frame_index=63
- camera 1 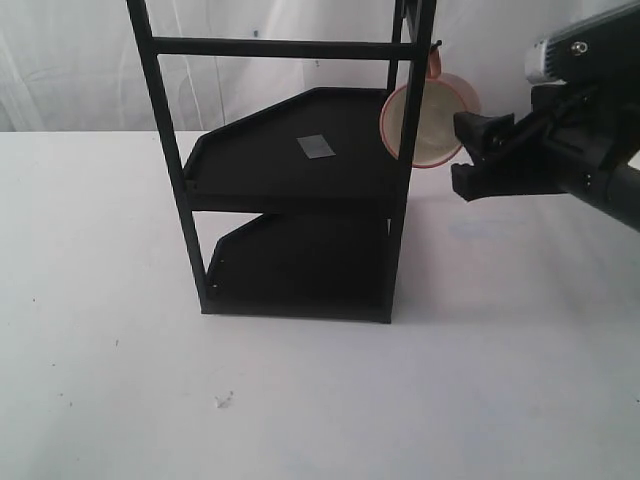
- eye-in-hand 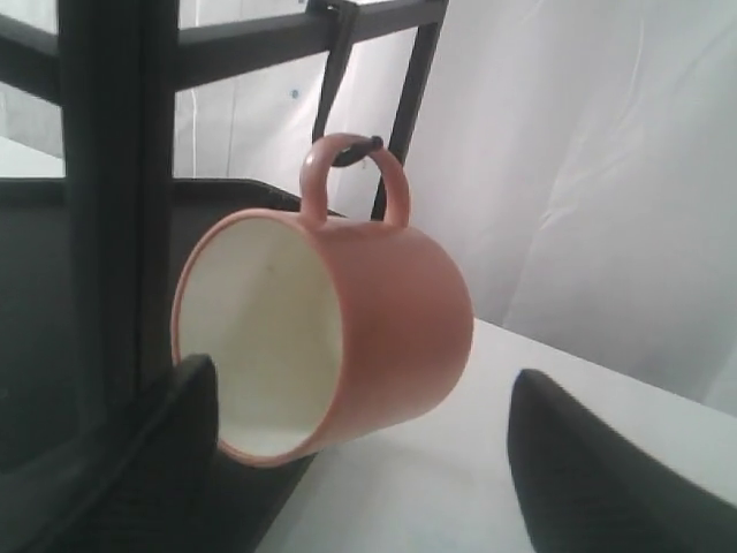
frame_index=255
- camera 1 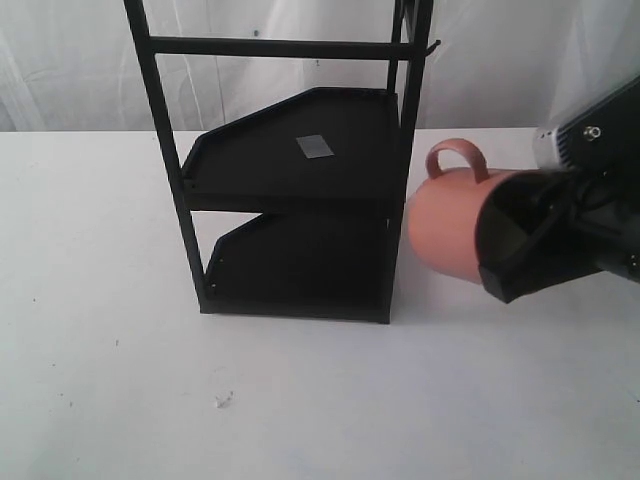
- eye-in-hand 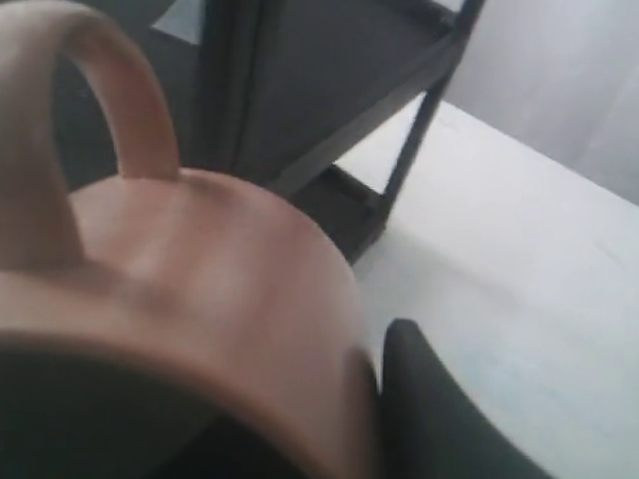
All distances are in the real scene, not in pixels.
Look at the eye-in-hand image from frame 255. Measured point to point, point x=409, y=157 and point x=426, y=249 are 7.3 centimetres apart.
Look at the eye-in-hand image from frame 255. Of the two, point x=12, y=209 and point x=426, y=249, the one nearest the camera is point x=12, y=209.
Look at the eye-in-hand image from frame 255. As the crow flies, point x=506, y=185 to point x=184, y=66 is 36.6 centimetres.
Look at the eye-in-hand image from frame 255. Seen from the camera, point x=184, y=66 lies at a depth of 25.8 centimetres.
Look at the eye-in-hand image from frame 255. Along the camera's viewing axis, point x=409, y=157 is 44.8 centimetres out.
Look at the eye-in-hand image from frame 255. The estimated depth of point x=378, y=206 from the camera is 46.5 centimetres.
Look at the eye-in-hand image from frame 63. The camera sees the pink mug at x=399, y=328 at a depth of 19.1 centimetres.
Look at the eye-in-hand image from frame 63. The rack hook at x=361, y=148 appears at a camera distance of 19.7 centimetres.
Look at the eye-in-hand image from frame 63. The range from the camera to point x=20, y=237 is 29.5 centimetres.
